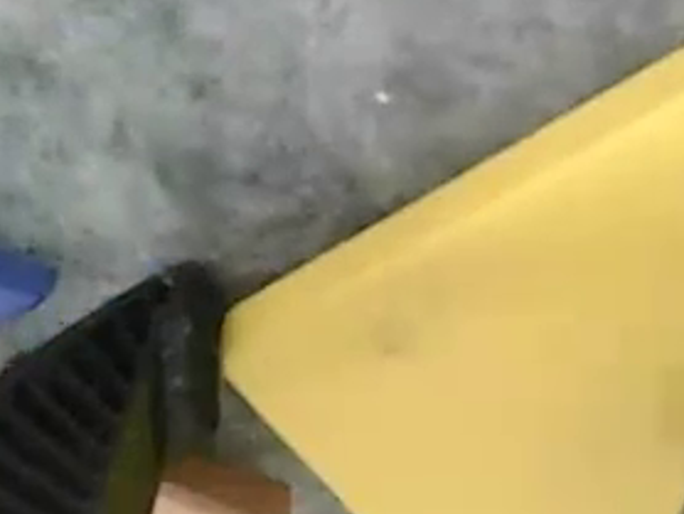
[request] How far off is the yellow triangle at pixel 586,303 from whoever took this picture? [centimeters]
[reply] Its depth is about 10.7 centimeters.
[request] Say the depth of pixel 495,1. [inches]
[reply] Depth: 3.8 inches.
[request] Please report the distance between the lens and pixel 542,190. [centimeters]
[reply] 10.1 centimeters or so.
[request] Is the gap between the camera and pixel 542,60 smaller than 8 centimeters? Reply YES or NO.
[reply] NO
